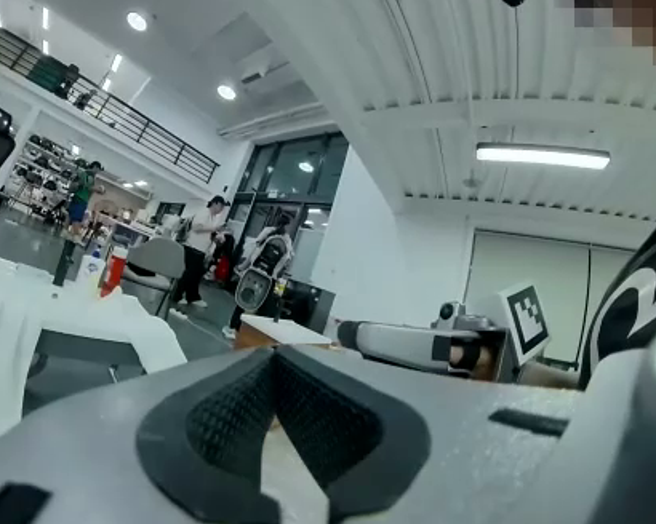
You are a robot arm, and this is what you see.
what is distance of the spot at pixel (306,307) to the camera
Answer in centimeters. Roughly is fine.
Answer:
330
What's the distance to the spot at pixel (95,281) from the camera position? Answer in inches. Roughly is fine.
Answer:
26
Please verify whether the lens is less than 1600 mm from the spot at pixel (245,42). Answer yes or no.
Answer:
No
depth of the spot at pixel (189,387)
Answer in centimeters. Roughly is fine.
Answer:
6
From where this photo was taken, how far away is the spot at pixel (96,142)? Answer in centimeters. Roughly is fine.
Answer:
364
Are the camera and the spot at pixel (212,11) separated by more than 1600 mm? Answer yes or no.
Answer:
Yes
